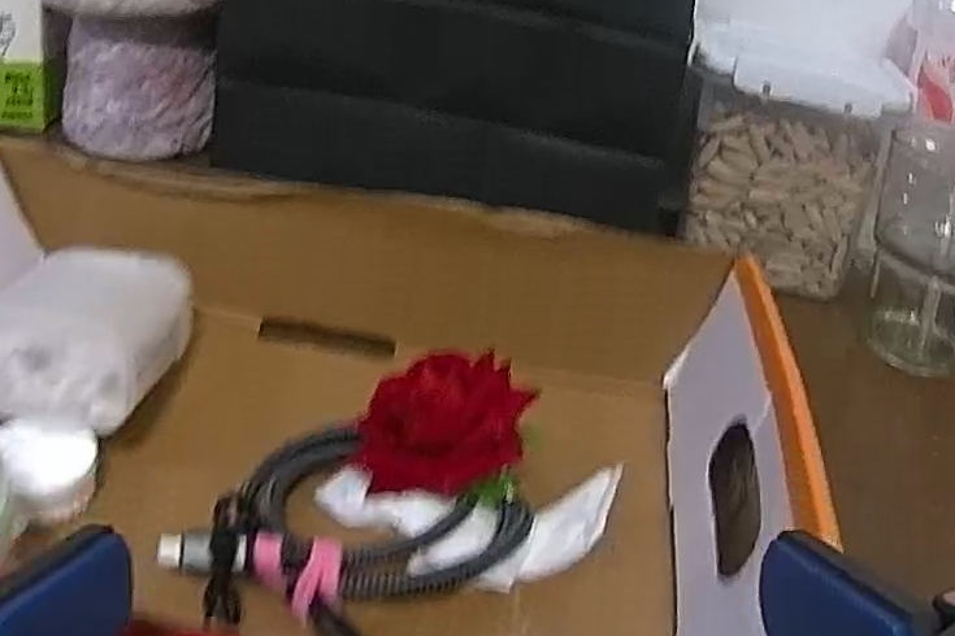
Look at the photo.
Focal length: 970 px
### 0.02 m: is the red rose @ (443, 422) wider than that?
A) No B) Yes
B

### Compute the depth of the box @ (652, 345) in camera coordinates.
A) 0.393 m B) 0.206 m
A

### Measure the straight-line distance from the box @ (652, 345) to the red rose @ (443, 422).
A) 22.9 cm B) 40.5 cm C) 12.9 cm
C

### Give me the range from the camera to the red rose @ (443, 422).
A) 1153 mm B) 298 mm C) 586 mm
B

